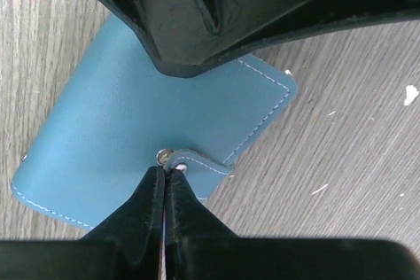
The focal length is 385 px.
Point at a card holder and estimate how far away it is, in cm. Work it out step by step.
Position in the image: (127, 120)
Endpoints: (67, 85), (224, 177)
Apparent size = √((224 - 67)² + (177 - 85)²) = 182 px
Actual size ≈ 7.3 cm
Distance from the camera = focal length · actual size / apparent size = 385 · 7.3 / 182 = 15.4 cm
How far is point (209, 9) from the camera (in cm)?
8.6
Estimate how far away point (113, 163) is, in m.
0.15
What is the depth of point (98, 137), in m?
0.15
